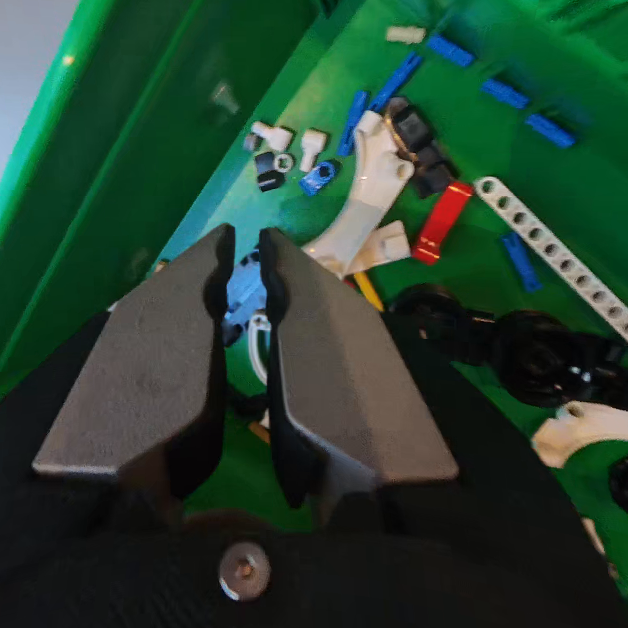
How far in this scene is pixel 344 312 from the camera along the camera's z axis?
0.097m

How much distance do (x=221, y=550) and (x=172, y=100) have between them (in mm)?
109

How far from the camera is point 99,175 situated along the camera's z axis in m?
0.108

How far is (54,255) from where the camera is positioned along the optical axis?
0.118m

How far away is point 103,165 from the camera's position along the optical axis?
0.348 ft

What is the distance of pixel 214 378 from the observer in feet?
0.258

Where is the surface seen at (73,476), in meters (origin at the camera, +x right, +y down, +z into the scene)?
(-0.036, 0.024, 0.062)

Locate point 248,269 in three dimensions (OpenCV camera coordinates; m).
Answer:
(-0.030, -0.021, 0.187)

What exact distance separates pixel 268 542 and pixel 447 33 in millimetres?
163

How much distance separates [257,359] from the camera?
201mm

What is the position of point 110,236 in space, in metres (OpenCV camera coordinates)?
(-0.071, -0.027, 0.138)

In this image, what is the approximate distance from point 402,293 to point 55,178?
0.437 ft

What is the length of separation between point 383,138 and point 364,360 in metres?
0.107

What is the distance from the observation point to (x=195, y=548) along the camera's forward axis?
0.053 metres

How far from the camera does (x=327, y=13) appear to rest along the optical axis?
14.9 cm

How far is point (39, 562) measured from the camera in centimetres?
5.0

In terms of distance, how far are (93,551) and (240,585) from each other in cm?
1.8
